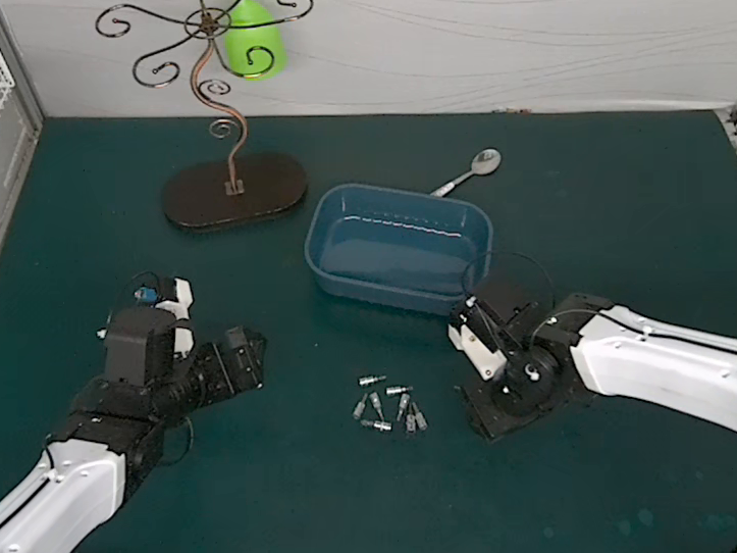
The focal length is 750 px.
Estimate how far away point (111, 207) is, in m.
1.116
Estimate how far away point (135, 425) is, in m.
0.651
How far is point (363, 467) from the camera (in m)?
0.877
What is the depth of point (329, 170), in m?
1.161
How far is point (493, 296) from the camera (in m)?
0.734
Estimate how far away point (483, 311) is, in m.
0.736
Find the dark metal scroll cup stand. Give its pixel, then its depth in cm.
(206, 201), 109.3 cm
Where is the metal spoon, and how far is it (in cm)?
(486, 160), 116.1 cm
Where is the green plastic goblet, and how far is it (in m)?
(253, 48), 0.846 m
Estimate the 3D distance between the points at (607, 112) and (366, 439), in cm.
70.2
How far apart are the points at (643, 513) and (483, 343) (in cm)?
30.2
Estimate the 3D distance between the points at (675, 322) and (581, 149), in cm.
64.2
